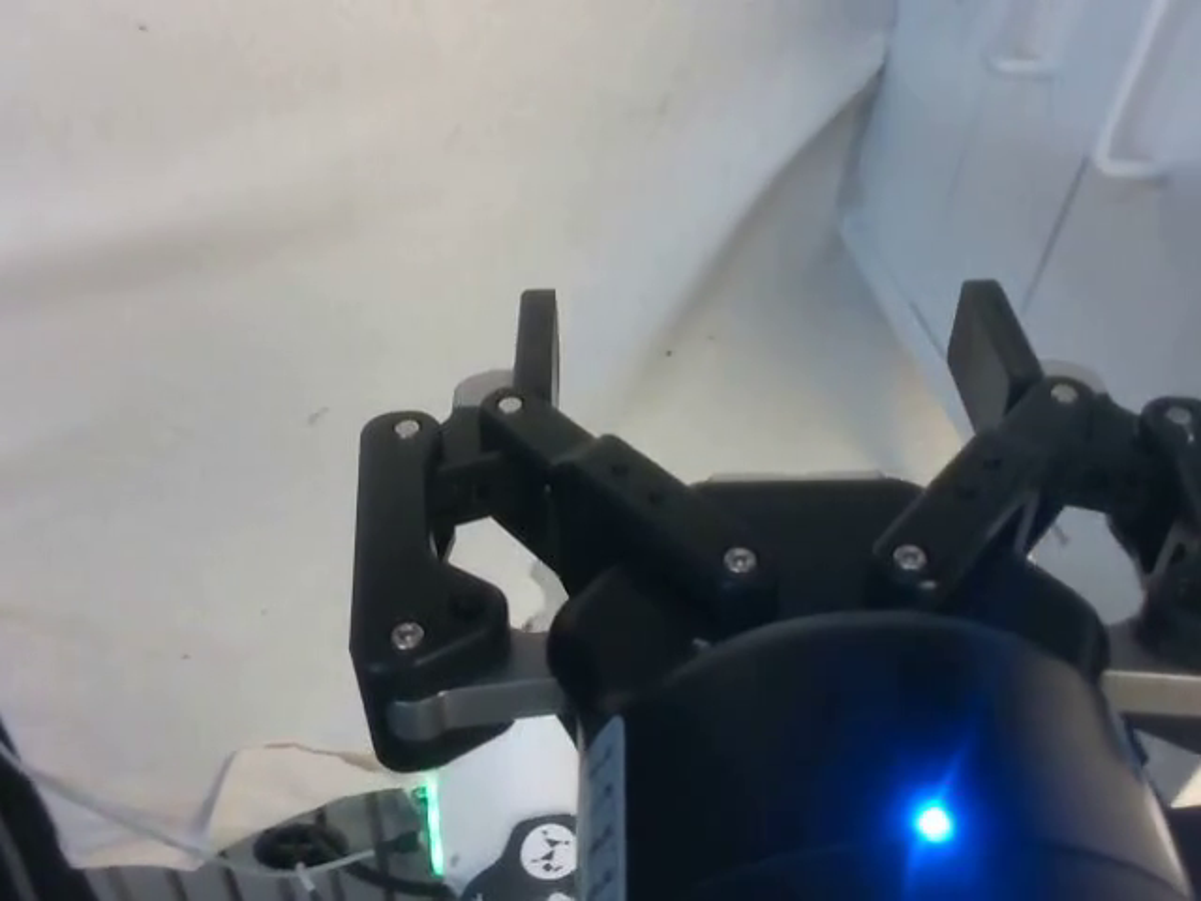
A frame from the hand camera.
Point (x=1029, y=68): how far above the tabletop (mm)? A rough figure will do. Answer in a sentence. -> It's 136 millimeters up.
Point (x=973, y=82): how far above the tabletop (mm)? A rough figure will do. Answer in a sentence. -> It's 94 millimeters up.
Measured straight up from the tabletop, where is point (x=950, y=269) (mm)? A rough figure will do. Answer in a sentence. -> Its height is 118 millimeters.
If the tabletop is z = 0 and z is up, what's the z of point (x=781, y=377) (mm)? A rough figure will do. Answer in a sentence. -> Its height is 0 millimeters.
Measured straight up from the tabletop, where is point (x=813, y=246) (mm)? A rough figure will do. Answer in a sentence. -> It's 0 millimeters up.
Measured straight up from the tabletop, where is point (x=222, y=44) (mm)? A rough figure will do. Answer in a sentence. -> It's 19 millimeters up.
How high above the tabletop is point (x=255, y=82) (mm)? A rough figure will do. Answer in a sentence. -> Its height is 18 millimeters.
